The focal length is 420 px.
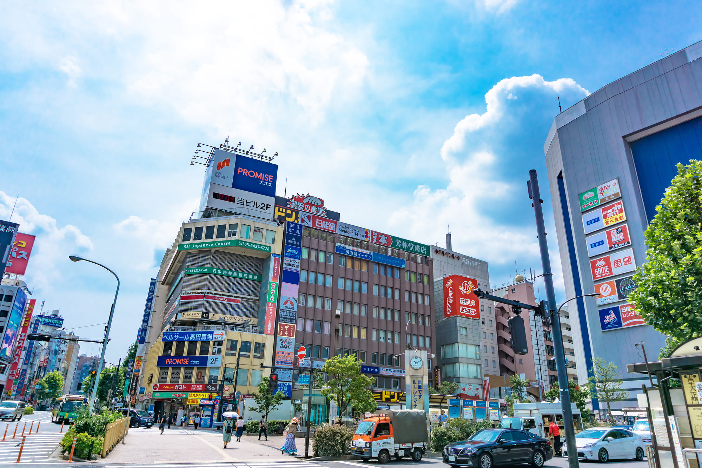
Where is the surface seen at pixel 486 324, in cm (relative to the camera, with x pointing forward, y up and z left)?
(7944, -1689, -2540)

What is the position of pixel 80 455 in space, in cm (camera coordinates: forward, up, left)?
(1742, -911, 1112)

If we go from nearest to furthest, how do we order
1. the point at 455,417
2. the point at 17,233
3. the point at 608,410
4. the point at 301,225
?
1. the point at 455,417
2. the point at 608,410
3. the point at 301,225
4. the point at 17,233

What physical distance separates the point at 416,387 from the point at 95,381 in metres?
20.1

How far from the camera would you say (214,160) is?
2633 inches

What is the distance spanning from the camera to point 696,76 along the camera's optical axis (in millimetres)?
48219

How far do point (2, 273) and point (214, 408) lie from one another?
54.7 meters

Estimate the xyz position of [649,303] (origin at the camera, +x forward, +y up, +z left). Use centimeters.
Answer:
(1667, -272, -1174)

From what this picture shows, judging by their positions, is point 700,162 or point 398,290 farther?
point 398,290

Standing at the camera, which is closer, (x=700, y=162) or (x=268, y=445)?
(x=700, y=162)

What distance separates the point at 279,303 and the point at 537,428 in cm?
3936

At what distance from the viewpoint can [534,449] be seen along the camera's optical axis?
60.8 feet

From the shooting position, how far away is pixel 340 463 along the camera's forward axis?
20.4 m

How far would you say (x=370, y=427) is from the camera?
857 inches

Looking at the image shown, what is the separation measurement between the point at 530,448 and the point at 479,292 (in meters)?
10.9

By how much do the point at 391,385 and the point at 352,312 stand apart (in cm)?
1255

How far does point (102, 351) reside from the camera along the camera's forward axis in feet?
81.5

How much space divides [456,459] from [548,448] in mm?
5010

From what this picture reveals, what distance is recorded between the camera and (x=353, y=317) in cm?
6500

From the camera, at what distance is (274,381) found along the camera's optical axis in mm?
27250

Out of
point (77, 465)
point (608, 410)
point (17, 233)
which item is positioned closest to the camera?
point (77, 465)

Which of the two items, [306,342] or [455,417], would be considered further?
[306,342]

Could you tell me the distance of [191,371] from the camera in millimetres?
54062
